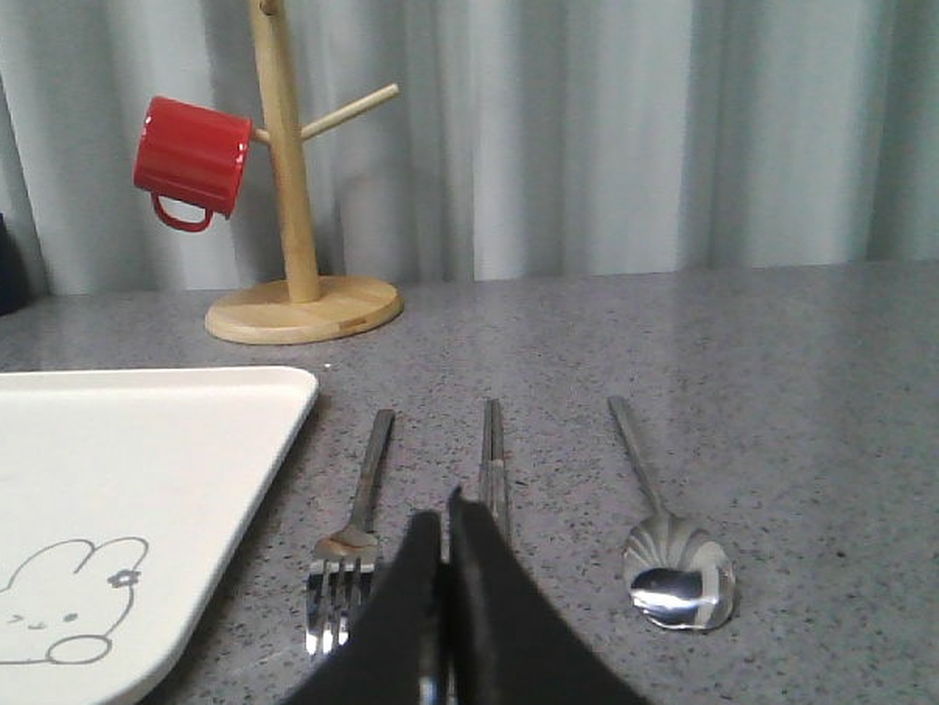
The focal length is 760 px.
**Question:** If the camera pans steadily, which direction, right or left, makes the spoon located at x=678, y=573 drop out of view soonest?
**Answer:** left

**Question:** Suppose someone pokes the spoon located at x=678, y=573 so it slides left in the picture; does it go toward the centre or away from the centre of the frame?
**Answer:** toward the centre

